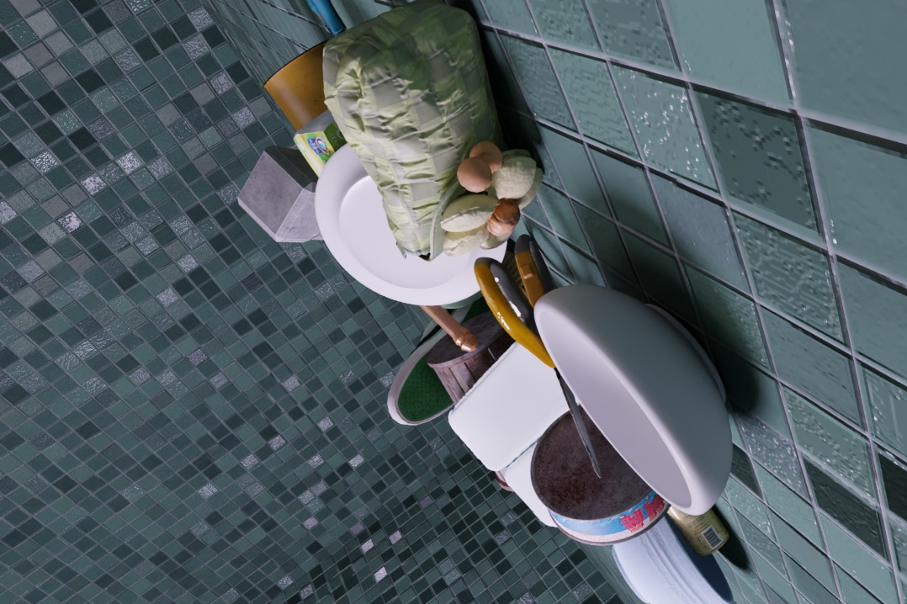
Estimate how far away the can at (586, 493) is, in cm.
70.5
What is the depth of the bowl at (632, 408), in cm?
52.2
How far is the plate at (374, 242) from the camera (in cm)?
73.2
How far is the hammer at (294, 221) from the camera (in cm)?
90.3
